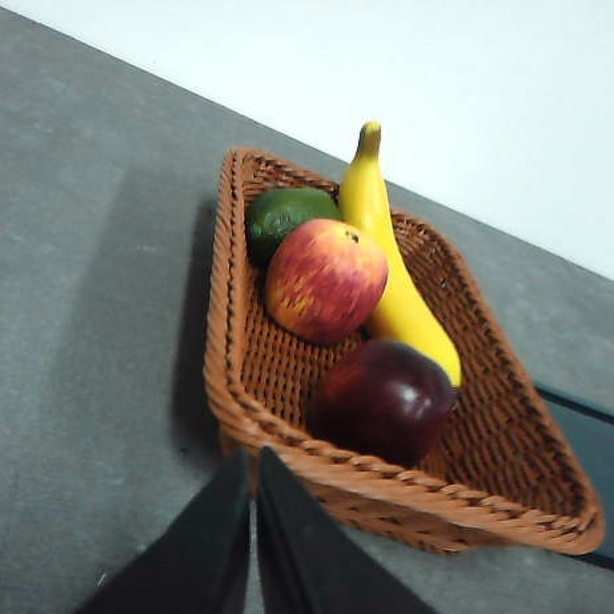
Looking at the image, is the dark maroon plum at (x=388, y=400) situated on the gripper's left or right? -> right
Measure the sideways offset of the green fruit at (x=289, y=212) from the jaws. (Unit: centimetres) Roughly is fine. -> 2 to the right
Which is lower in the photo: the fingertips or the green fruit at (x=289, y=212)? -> the fingertips
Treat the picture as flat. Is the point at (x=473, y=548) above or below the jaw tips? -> below
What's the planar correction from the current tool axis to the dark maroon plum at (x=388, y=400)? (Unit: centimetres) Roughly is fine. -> 6 to the right, then 6 down
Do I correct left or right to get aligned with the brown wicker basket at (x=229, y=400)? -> left
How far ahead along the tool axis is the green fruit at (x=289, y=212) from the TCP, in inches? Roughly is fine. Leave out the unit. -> 11
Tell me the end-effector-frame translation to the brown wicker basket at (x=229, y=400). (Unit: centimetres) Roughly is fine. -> 1 to the left, then 4 down, then 10 forward
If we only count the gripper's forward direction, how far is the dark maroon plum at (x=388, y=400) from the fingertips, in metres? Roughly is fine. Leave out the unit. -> 0.14
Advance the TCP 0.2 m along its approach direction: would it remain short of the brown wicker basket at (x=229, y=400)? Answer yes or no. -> no
